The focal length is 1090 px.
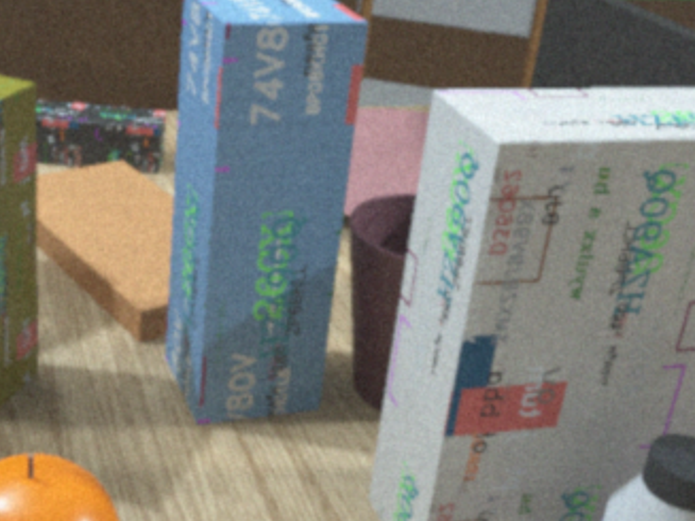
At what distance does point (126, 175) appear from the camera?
30.77 inches

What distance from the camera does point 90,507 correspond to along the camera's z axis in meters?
0.404

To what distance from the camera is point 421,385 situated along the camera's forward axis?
45.7 centimetres

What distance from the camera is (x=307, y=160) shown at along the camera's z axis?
0.510 metres

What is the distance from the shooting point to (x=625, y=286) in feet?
1.424

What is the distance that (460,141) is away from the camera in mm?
413

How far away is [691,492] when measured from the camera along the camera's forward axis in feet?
1.328

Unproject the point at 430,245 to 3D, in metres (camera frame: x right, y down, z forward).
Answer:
(0.033, -0.006, 0.442)

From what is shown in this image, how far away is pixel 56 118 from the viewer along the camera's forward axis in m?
0.823

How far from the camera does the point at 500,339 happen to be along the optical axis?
0.426 m
